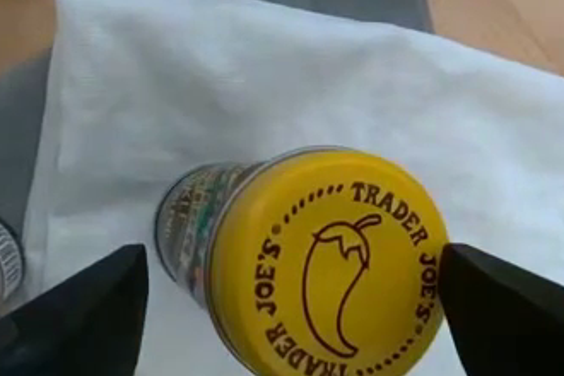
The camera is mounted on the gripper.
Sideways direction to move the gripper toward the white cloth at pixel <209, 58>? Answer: left
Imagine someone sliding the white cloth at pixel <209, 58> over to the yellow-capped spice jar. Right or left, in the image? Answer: right
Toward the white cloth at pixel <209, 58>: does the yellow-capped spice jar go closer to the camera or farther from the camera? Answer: farther
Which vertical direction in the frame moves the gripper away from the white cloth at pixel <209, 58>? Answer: down
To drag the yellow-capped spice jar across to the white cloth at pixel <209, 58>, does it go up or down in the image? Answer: up
